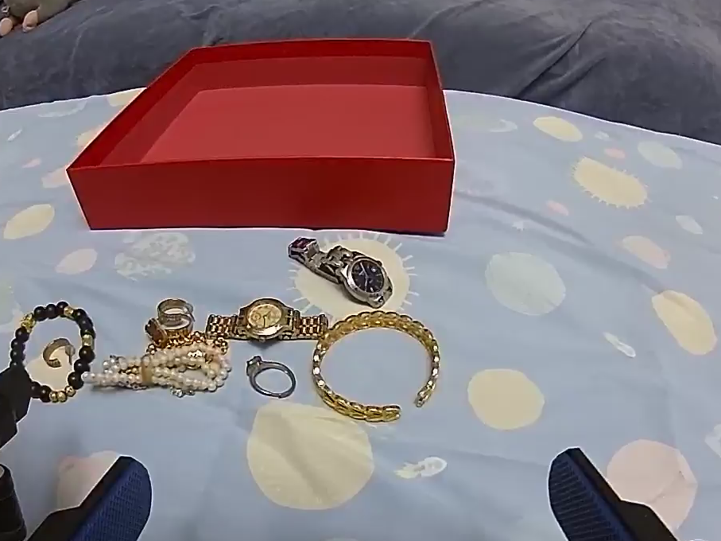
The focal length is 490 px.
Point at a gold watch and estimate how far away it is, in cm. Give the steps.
Pixel: (263, 321)
Endpoints: (207, 320), (327, 320)
Size in pixels = 327 − 207 = 120 px
Real size ≈ 6.1 cm
Distance = focal length × real size / size in pixels = 490 × 6.1 / 120 = 24.9 cm
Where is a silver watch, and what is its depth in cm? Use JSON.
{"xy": [360, 274], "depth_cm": 24.8}
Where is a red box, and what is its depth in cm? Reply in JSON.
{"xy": [307, 134], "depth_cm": 37.4}
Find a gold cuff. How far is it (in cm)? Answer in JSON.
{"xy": [377, 317], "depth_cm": 24.1}
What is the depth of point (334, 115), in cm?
39.6
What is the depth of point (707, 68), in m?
0.669
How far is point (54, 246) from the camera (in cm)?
29.0
